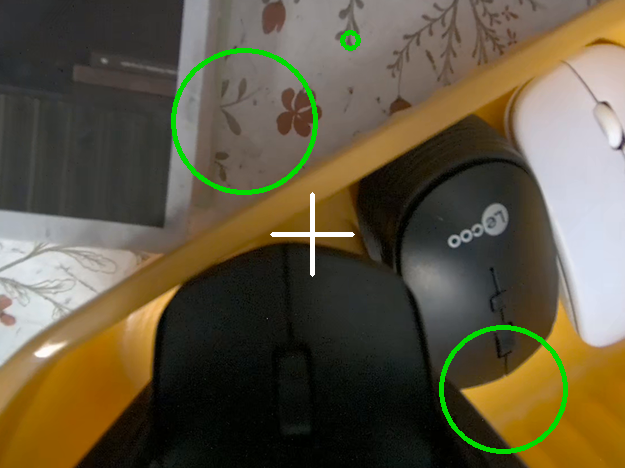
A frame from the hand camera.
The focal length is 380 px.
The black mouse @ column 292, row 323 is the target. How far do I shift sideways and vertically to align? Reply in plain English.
Jog 0.000 metres to the left and 0.032 metres up.

